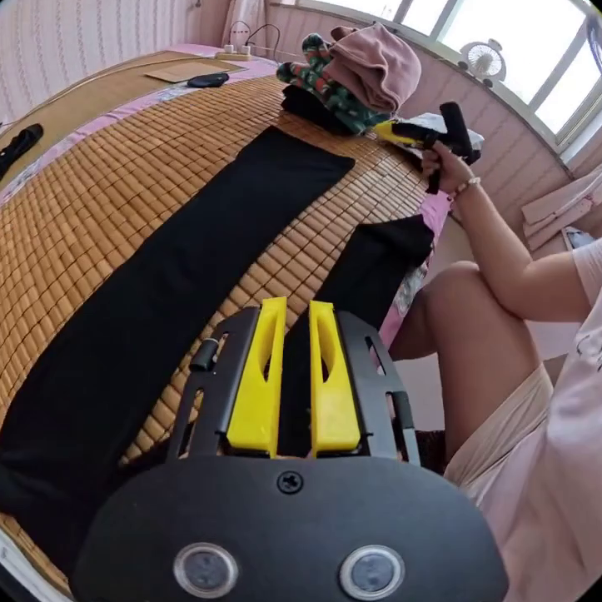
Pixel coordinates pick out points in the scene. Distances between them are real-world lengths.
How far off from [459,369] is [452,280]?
19.6 cm

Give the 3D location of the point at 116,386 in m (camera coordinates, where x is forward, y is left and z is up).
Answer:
(0.252, 0.257, -0.120)

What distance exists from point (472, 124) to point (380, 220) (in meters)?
1.48

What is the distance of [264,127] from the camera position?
565mm

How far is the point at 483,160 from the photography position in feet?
3.82

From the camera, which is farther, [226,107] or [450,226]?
[450,226]

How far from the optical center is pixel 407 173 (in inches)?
24.70

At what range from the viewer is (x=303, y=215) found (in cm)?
45.0

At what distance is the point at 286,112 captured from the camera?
631 millimetres

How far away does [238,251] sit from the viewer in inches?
14.98

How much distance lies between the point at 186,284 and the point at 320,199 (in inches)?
12.91

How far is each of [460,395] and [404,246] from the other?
30.6 centimetres

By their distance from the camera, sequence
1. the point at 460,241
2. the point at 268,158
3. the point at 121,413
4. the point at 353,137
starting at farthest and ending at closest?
the point at 460,241, the point at 353,137, the point at 268,158, the point at 121,413

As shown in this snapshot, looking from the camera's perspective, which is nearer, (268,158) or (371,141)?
(268,158)

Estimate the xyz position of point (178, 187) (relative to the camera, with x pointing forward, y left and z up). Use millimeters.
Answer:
(413, 254, 235)

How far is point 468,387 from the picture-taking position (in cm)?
33.2

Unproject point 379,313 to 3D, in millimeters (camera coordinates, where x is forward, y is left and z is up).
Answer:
(397, -138, -22)

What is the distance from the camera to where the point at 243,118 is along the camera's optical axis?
1.864 ft

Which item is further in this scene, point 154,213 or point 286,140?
point 286,140

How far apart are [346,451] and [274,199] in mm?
460

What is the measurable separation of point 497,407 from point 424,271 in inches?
12.90

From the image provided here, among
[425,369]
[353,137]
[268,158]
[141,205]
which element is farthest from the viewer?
[425,369]

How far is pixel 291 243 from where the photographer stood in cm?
41.6
